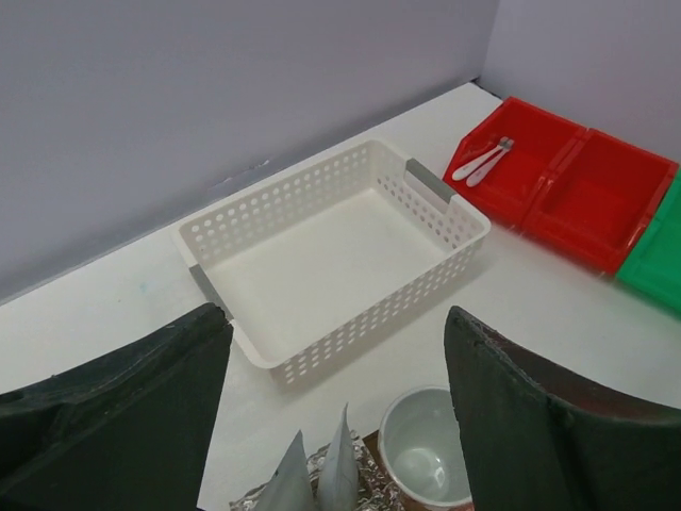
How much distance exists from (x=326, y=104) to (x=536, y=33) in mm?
377

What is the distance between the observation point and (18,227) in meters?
0.523

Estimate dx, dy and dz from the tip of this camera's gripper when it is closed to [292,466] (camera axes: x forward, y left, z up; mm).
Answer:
(100, 24, -97)

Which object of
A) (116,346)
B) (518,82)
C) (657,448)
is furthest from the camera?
(518,82)

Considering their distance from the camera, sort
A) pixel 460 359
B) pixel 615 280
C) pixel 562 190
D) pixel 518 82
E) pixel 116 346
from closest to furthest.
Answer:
1. pixel 460 359
2. pixel 116 346
3. pixel 615 280
4. pixel 562 190
5. pixel 518 82

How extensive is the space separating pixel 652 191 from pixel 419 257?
12.69 inches

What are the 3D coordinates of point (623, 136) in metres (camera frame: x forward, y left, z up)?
(0.719, -0.448, 0.188)

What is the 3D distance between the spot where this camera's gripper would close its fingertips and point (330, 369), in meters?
0.348

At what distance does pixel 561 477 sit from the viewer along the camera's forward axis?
63mm

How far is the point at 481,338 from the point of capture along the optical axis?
4.25 inches

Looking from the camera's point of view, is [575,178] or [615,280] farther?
[575,178]

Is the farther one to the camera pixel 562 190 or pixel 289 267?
pixel 562 190

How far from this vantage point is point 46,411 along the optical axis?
0.065 metres

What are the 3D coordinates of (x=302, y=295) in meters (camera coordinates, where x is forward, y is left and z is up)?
(0.540, 0.044, -0.047)

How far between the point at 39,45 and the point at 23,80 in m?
0.037

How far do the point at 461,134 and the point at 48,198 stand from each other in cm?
58.2

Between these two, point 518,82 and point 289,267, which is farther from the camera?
point 518,82

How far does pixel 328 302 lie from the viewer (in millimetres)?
535

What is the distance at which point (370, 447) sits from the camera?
0.335m

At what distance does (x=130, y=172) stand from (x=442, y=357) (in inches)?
16.84

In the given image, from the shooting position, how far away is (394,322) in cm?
51.7

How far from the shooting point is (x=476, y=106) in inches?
31.20

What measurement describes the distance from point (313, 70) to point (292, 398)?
17.09 inches

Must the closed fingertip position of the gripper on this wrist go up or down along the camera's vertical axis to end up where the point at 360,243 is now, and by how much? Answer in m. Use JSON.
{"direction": "up", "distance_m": 0.034}

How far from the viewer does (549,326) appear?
0.514 m

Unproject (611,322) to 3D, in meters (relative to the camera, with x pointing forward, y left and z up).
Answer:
(0.518, -0.310, -0.076)

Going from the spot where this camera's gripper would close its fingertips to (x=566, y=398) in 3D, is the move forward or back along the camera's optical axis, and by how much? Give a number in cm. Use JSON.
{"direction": "back", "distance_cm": 7.6}
